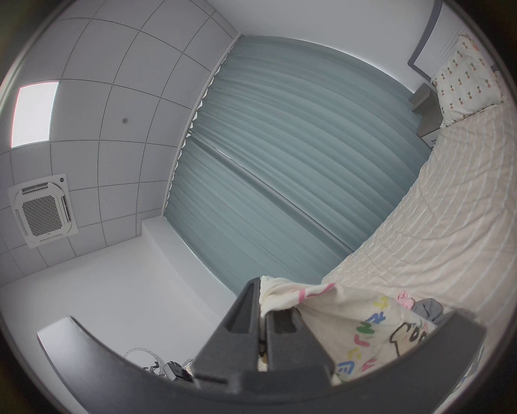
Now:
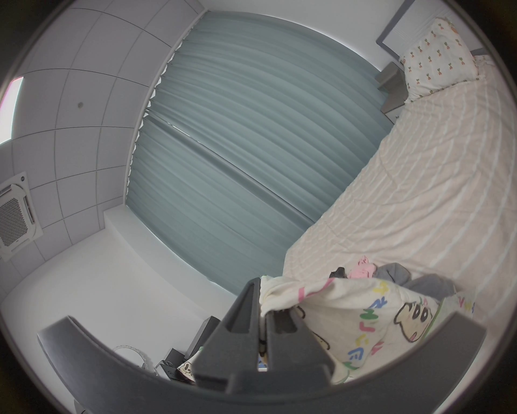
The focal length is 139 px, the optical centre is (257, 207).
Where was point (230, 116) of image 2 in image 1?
[272, 142]
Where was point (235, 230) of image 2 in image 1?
[271, 252]
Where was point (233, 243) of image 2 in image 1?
[267, 265]
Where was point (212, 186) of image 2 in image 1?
[252, 208]
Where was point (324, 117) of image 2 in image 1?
[364, 144]
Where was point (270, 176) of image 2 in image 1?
[310, 202]
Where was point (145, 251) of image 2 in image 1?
[179, 263]
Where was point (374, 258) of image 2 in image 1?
[413, 293]
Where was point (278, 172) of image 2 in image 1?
[318, 199]
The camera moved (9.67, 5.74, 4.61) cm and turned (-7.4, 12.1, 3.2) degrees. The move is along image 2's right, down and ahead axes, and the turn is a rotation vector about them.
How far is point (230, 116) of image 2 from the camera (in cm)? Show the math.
Same point in image 1: (272, 142)
Lens distortion: too large to triangulate
Depth by eye ≈ 120.2 cm
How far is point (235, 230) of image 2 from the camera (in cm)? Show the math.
Same point in image 1: (271, 252)
Lens distortion: small
Without the rotation = (271, 252) rotated by (7.4, -12.1, -3.2) degrees = (243, 233)
Shift in x = 243 - 235 = 8 px, too small to triangulate
Depth by eye ≈ 160.2 cm
